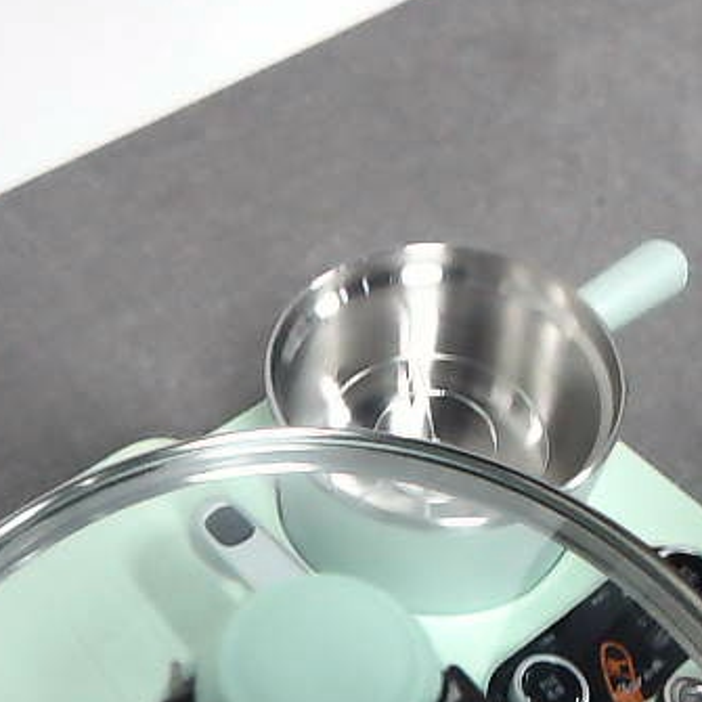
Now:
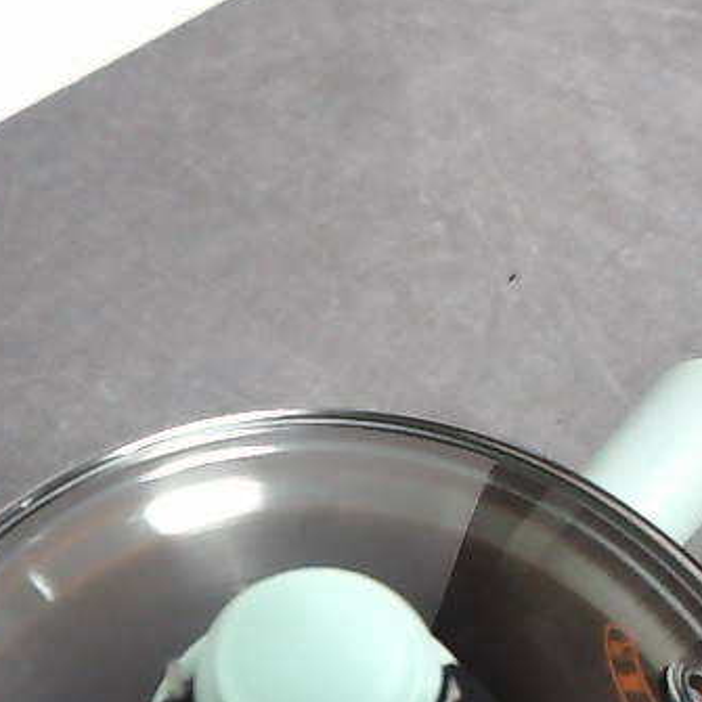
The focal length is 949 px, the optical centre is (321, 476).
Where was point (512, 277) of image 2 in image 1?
[600, 201]
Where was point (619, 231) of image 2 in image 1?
[679, 180]
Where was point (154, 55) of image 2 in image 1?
[386, 21]
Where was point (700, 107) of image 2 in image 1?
out of view
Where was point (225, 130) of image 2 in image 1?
[428, 81]
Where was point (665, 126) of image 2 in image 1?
out of view
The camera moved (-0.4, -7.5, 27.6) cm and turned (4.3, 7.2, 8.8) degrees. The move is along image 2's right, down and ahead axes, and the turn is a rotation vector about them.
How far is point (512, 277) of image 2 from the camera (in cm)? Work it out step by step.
Match in image 1: (600, 201)
Lens distortion: small
Without the rotation = (600, 201) rotated by (-4.3, -7.2, -8.8) degrees = (433, 254)
Disparity in x = 433 - 512 = -79 px
Pixels from centre = 433 - 321 = 112 px
Depth = (focal length * move right - pixels from centre * move ahead) / disparity = (949 * (-0.4) - 112 * 27.6) / (-79) = (-379.6 - 3091.2) / (-79) = -3470.8 / (-79) = 43.9 cm
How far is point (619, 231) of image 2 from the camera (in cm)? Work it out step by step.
Match in image 1: (679, 180)
Lens distortion: small
Without the rotation = (679, 180) rotated by (-4.3, -7.2, -8.8) degrees = (502, 226)
Disparity in x = 502 - 619 = -117 px
Pixels from centre = 502 - 321 = 181 px
Depth = (focal length * move right - pixels from centre * move ahead) / disparity = (949 * (-0.4) - 181 * 27.6) / (-117) = (-379.6 - 4995.6) / (-117) = -5375.2 / (-117) = 45.9 cm
